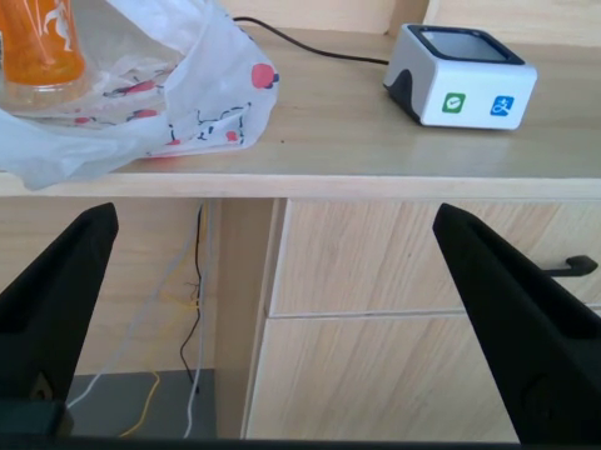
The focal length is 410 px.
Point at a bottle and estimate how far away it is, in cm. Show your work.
Location: (33, 23)
Edge pixels: (0, 57), (77, 41)
Span in the image = sqrt((77 - 0)**2 + (57 - 41)**2) = 79 px
True span ~ 6.3 cm
Depth = focal length * true span / span in the image = 410 * 6.3 / 79 = 32.7 cm
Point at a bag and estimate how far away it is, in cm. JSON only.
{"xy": [180, 99], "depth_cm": 27.3}
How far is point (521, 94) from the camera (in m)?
0.351
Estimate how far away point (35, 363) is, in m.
0.078
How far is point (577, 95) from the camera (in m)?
0.442
